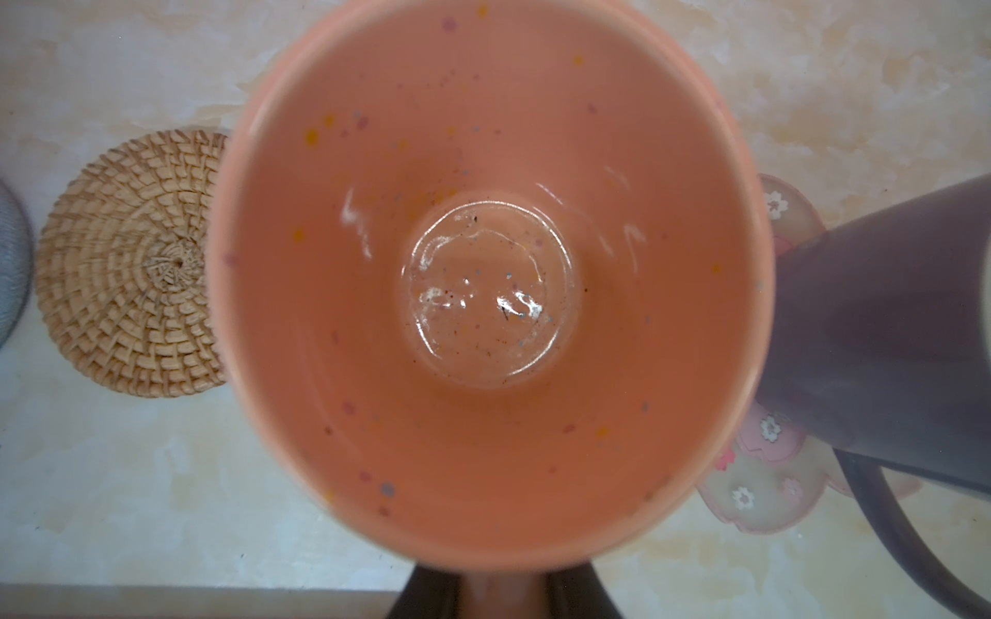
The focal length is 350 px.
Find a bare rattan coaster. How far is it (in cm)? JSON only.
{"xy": [122, 295], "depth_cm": 14.5}
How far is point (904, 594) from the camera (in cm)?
15.8
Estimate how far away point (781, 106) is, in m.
0.19
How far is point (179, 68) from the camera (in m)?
0.17
